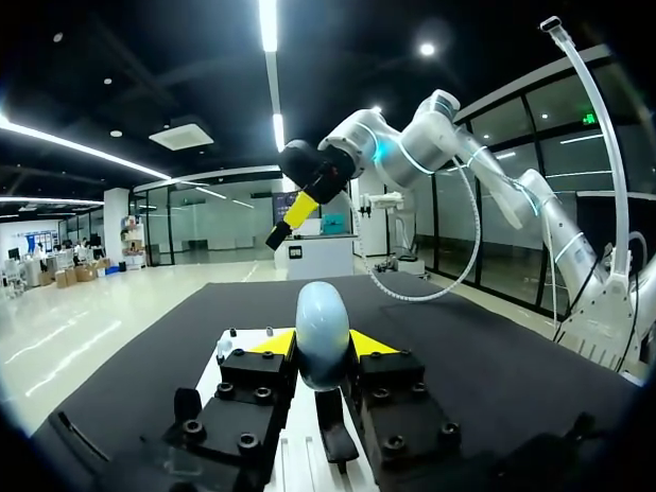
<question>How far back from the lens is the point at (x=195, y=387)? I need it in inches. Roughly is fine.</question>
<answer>about 7 in</answer>
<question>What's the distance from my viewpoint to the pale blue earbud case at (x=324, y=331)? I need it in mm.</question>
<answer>about 95 mm</answer>
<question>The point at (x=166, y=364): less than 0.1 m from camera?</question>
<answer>no</answer>
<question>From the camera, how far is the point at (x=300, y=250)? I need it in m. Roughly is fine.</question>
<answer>about 2.48 m</answer>
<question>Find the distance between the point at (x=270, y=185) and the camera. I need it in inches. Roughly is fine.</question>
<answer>about 187 in</answer>
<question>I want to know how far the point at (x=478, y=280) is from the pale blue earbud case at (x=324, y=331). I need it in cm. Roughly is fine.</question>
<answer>about 291 cm</answer>
